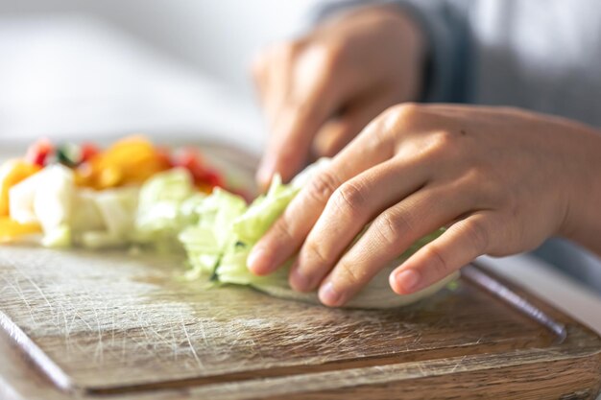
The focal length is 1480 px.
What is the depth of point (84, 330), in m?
0.640
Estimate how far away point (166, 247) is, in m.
0.769
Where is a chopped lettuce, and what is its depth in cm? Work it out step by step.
Location: (243, 230)
Opposite edges: (185, 247), (441, 230)
Size in pixels = sqrt((441 - 185)^2 + (247 - 230)^2) = 257 px
Real size: about 12.5 cm
Distance from the camera = focal length * real size / size in pixels = 1480 * 12.5 / 257 = 72.0 cm
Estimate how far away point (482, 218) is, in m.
0.671
